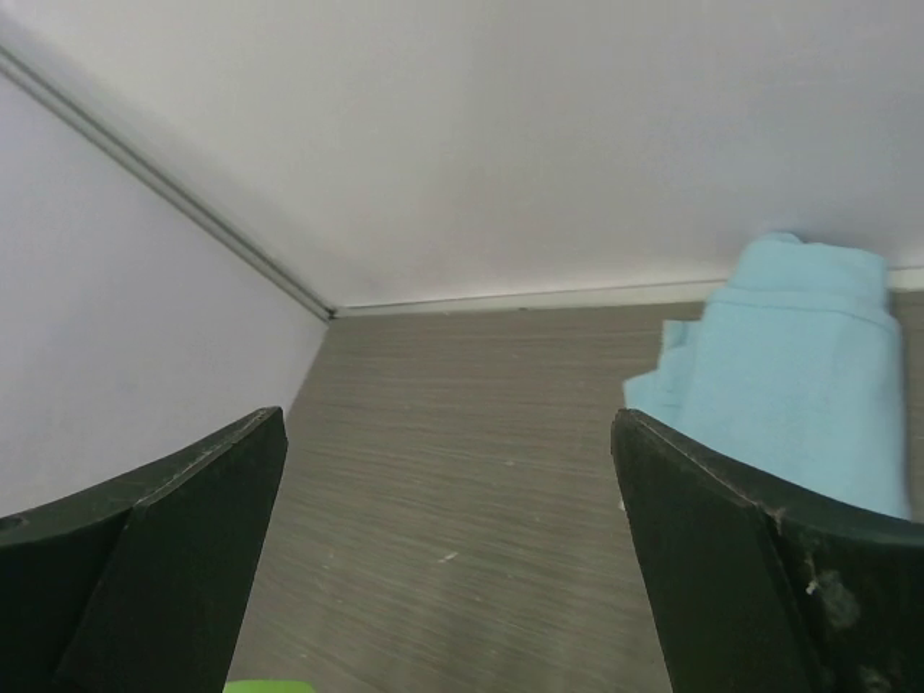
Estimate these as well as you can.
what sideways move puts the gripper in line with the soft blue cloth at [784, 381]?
Estimate: 26.9 cm to the right.

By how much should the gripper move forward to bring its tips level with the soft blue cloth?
Still 19.2 cm.

